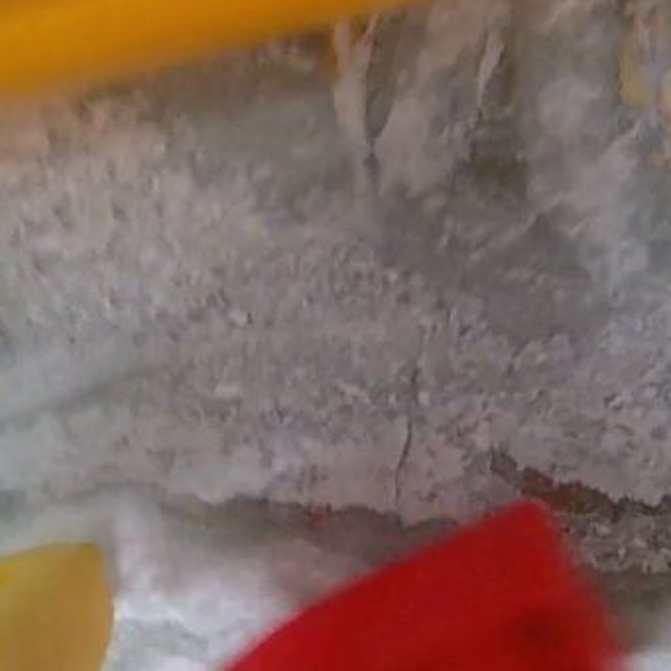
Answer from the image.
**Question:** To get my fingers lined up with the red lego at pixel (471,646), which way and how far do I move sideways? (Unit: meters) Format: JSON Positive means left.
**Answer:** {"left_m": -0.003}

